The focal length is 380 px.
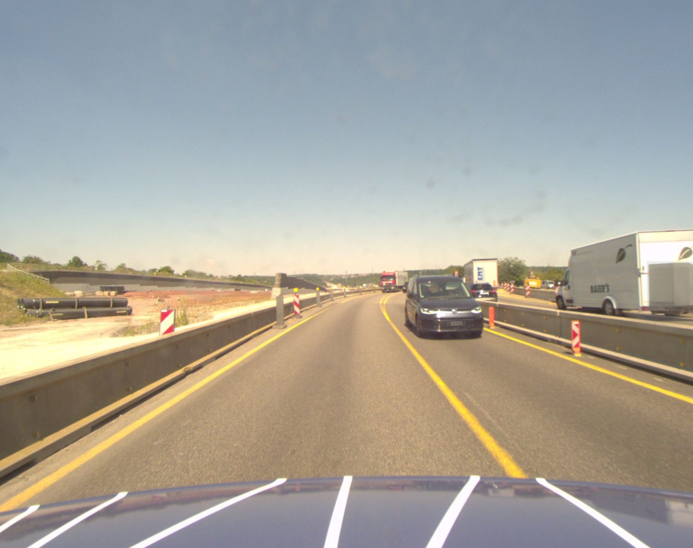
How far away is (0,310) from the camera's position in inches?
962

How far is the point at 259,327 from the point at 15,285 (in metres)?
30.9

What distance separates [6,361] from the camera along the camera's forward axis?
975 cm

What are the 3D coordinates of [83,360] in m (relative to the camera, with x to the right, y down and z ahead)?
(-6.66, 2.18, 9.46)

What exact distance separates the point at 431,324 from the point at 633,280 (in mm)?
7679

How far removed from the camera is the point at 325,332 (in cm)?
1330

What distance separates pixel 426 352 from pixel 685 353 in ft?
15.9

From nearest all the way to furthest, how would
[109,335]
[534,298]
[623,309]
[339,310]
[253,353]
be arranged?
[253,353], [623,309], [109,335], [339,310], [534,298]

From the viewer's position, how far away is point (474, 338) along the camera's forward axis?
428 inches

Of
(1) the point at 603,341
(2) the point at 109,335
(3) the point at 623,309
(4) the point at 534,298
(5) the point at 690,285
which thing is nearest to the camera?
(1) the point at 603,341

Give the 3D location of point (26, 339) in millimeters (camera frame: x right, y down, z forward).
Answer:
(-12311, 2522, 14432)

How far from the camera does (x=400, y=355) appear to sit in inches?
343

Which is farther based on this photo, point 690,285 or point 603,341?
point 690,285

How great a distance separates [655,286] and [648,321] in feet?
8.53

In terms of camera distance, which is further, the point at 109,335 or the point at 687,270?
the point at 109,335

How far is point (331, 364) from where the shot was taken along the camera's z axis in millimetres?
7998

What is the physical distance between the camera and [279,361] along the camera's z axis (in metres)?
8.41

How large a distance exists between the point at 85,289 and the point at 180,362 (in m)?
87.9

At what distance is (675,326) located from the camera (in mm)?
12187

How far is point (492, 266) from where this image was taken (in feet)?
128

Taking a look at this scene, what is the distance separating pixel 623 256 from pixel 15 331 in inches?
1037

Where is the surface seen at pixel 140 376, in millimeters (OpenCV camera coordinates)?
(-2924, 1458, 5291)
